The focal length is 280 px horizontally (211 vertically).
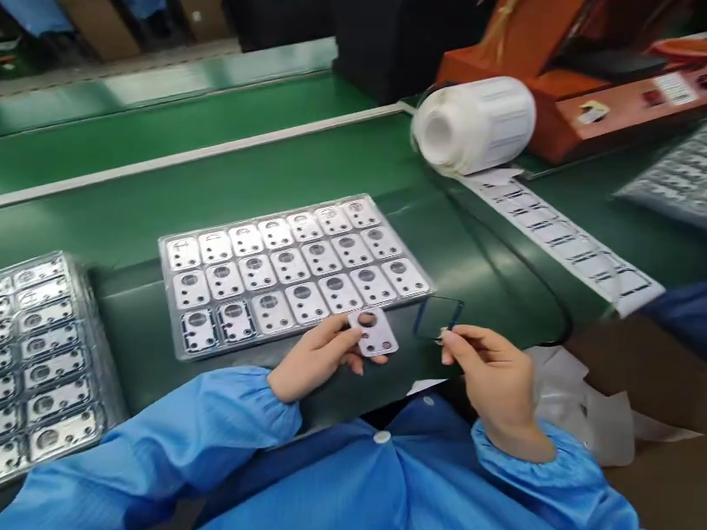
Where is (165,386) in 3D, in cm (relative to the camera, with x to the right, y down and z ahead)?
(-22.4, 19.2, 30.1)

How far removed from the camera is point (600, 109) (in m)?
0.44

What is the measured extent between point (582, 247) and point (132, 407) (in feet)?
2.13

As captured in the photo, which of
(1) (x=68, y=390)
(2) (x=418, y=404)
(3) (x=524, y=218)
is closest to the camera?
(1) (x=68, y=390)

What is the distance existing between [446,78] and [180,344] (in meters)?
0.76

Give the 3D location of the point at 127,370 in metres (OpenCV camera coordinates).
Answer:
(-0.273, 0.168, 0.301)

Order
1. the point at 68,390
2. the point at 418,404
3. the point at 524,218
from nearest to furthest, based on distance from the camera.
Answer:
the point at 68,390 → the point at 418,404 → the point at 524,218

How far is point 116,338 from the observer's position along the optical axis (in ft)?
1.04

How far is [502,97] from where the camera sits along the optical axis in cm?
39.9

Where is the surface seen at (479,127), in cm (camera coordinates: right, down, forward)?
(17.2, -25.1, 40.8)

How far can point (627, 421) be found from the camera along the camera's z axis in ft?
2.26

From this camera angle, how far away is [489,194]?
0.48 metres

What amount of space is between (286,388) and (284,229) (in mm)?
271

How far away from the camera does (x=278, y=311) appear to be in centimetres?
32.9

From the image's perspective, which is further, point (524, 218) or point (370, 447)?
point (524, 218)

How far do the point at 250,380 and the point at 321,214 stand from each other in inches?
11.84

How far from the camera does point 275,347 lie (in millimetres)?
334

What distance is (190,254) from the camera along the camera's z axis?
1.190ft

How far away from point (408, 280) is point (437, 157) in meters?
0.31

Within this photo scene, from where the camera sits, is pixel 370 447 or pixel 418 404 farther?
pixel 418 404

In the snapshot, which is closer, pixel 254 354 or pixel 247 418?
pixel 247 418

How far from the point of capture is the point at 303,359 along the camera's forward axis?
0.25m

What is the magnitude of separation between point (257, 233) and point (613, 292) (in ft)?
1.61
